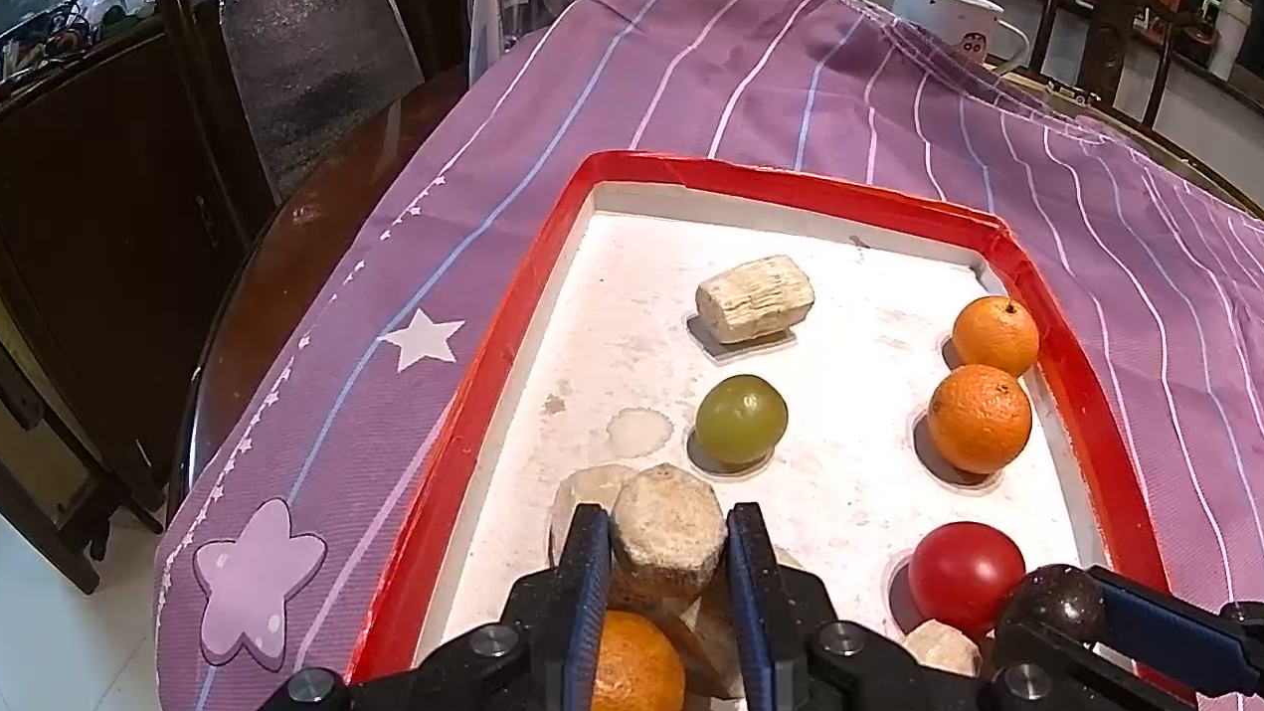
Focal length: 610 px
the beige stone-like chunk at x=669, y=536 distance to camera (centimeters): 11.0
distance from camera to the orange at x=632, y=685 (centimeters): 11.1
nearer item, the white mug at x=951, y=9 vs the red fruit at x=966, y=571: red fruit
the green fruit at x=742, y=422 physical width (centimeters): 2.7
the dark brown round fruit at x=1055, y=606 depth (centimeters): 10.9
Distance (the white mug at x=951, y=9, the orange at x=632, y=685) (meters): 0.520
